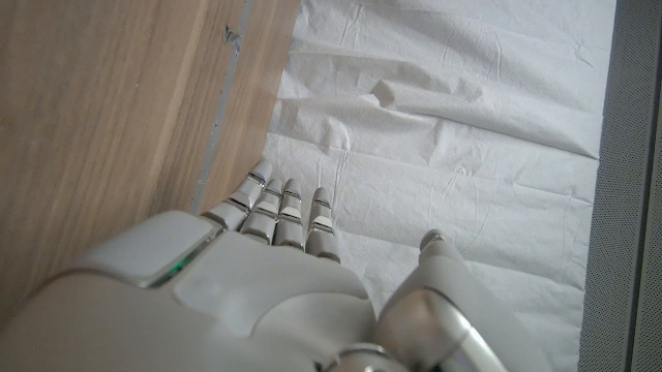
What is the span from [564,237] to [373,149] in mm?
532

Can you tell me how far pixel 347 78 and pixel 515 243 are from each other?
1.846ft

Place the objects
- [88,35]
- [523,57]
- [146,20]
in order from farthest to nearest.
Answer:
[523,57] → [146,20] → [88,35]

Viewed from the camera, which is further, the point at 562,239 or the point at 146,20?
the point at 562,239

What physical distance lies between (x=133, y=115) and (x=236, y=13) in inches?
6.55

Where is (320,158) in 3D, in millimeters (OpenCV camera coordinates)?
(-15, -72, 538)

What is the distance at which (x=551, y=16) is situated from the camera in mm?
621

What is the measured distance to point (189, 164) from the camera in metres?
0.22

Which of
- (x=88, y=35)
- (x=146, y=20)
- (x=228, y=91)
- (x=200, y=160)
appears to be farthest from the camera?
(x=228, y=91)

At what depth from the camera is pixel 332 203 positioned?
52.0 cm

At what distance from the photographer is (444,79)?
55.6cm

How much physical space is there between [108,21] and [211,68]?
11.2 centimetres

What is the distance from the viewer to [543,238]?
57.9cm

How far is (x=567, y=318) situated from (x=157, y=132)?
90.0 centimetres

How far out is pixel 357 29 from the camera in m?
0.58

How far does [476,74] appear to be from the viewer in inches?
23.78

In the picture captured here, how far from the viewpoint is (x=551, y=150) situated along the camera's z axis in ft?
1.97

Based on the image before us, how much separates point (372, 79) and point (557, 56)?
510mm

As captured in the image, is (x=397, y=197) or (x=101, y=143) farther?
(x=397, y=197)

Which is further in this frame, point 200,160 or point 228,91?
point 228,91

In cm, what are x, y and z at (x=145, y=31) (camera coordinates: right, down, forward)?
(-10.7, -8.7, 13.6)

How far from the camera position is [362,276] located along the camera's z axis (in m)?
0.53

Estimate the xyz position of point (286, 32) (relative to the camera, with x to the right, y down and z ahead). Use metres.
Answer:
(-0.085, -0.308, 0.481)
